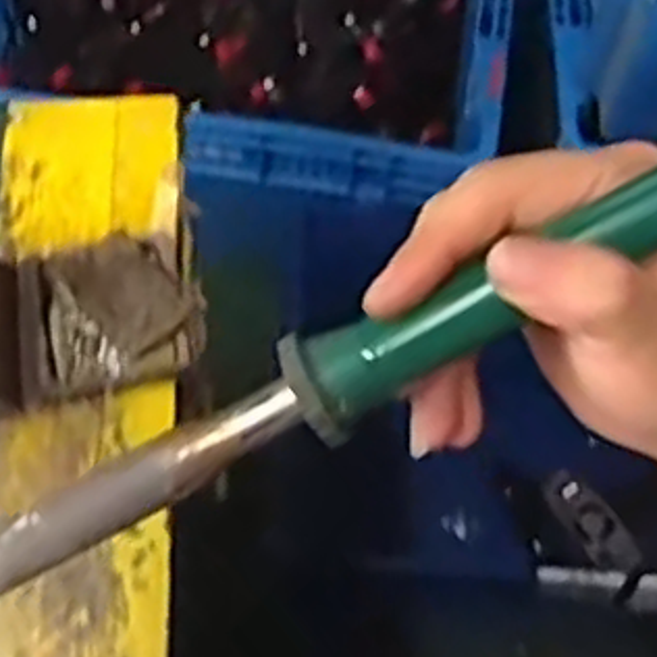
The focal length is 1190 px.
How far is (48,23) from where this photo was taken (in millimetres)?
1286

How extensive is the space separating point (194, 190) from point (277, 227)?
92 mm

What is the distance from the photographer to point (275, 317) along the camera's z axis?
1200 millimetres

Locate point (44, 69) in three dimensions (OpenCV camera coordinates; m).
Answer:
(-0.314, -0.287, 1.279)

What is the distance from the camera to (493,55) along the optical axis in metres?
1.165

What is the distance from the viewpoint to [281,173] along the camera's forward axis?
1.171m

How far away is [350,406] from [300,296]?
0.861 m

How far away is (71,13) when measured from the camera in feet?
4.177

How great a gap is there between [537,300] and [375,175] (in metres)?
0.864

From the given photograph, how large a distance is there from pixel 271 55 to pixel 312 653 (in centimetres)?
58.8

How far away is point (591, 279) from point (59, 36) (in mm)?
1079

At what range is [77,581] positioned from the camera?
51.6 cm

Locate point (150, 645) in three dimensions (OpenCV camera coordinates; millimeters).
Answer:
(-74, 130, 500)

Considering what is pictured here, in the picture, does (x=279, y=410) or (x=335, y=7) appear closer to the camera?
(x=279, y=410)

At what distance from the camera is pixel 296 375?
0.336 meters

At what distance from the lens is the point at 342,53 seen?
1241mm

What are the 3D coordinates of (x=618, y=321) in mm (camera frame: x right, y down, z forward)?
(74, -2, 316)

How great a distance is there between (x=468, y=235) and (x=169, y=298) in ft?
0.805

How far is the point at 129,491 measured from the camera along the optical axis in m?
0.354
